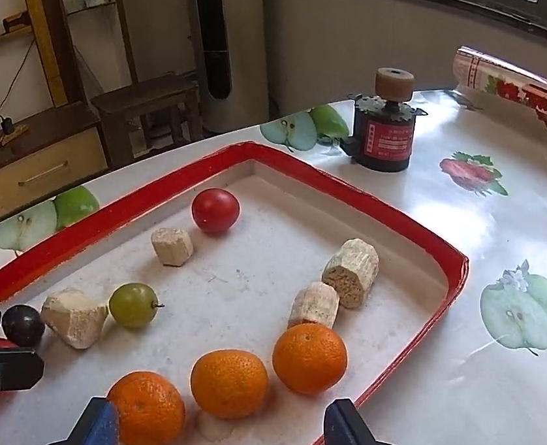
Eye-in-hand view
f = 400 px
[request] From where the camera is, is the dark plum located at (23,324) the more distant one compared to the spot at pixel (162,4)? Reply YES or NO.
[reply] NO
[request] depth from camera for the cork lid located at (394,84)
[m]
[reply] 0.320 m
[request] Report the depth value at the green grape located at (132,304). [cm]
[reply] 20.8 cm
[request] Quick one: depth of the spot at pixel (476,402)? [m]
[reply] 0.181 m
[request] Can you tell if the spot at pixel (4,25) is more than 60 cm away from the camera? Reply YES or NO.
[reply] YES
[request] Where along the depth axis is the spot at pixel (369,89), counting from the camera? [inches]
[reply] 66.1 in
